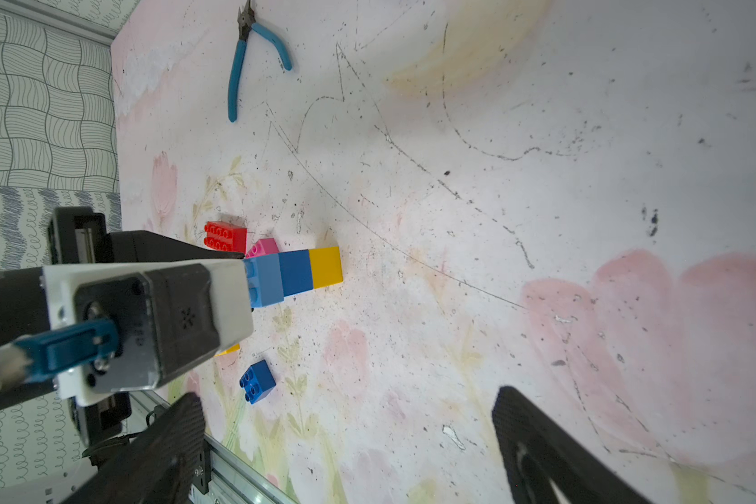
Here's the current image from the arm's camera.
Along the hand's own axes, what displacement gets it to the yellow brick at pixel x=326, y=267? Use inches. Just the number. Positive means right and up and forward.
(-0.7, -2.2, 6.5)

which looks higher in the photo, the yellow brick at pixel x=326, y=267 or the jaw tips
the yellow brick at pixel x=326, y=267

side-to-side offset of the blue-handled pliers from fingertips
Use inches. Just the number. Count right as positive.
-4.4

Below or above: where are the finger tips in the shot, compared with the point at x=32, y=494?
above

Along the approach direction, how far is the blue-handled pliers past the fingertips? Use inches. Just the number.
13.5

